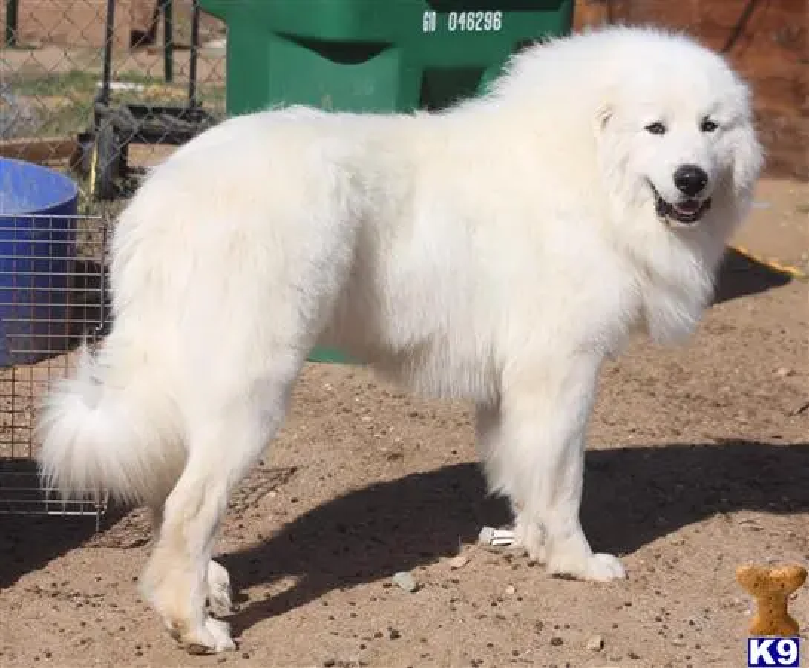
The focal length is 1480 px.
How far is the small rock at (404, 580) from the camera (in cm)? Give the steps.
Opposite edges: (392, 581), (417, 581)
Real span ≈ 8.1 cm
Apparent span = 417 - 392 = 25 px
Depth = focal length × real span / apparent span = 1480 × 8.1 / 25 = 479.5 cm
